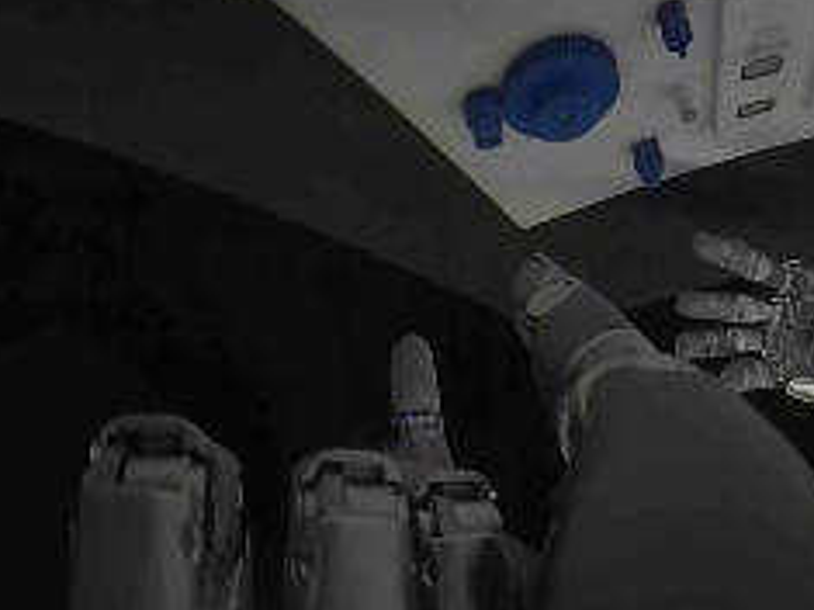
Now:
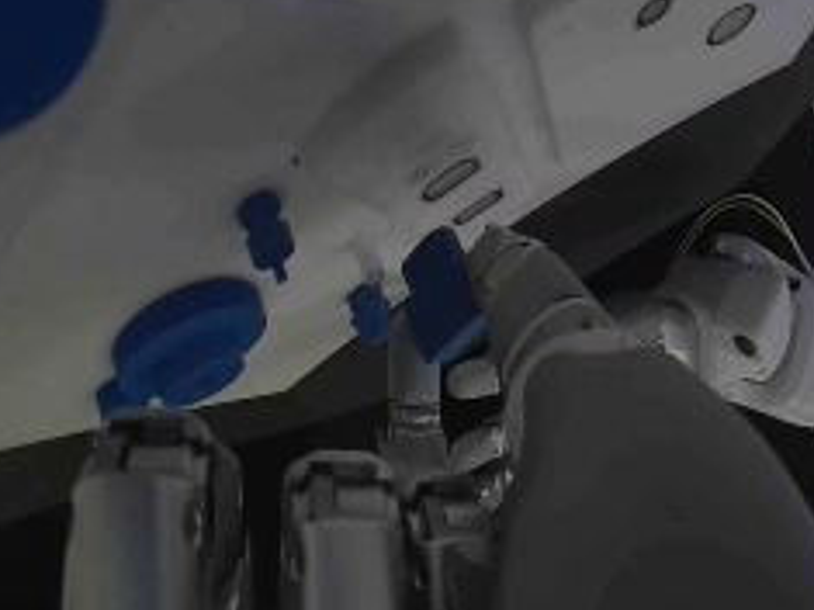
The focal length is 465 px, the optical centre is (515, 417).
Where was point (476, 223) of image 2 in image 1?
[748, 126]
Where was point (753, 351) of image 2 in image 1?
out of view
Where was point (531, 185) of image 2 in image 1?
[788, 113]
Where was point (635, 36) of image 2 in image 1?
out of view
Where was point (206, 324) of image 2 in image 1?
[589, 65]
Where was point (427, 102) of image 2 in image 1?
out of view
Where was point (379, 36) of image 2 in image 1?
out of view
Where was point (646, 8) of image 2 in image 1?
out of view
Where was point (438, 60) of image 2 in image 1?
out of view
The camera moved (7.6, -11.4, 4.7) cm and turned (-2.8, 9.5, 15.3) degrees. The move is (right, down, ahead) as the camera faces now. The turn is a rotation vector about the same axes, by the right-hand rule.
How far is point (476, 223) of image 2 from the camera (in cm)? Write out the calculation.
In image 1: (748, 126)
Lens distortion: too large to triangulate
Depth by eye ≈ 21.9 cm
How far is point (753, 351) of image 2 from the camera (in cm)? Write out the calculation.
In image 1: out of view, so can't triangulate
Depth by eye ≈ 32.0 cm
